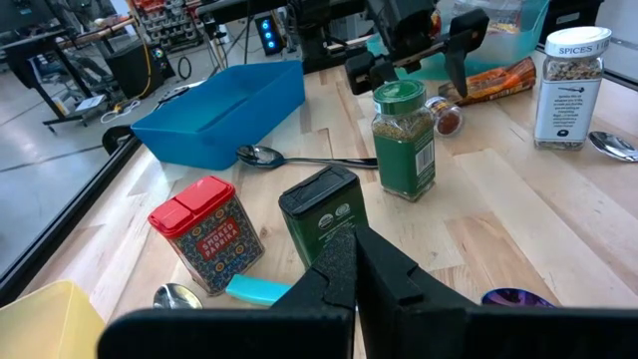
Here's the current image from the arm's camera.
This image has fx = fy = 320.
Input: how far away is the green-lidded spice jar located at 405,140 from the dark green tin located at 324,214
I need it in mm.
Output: 101 mm.
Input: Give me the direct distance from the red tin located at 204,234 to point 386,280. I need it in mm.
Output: 217 mm.
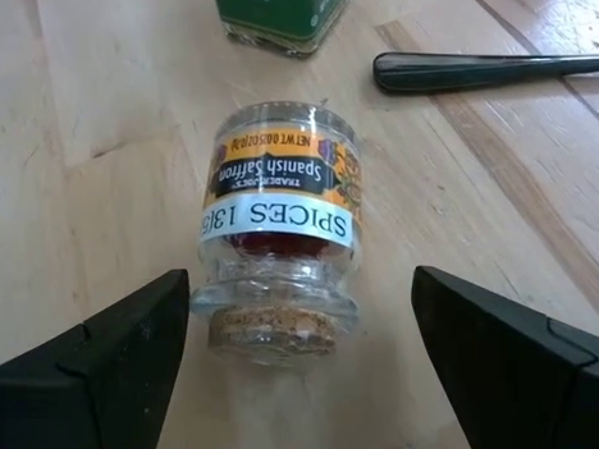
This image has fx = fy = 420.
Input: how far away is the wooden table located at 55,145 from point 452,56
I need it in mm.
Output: 153 mm.
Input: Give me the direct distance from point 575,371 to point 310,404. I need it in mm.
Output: 65 mm.
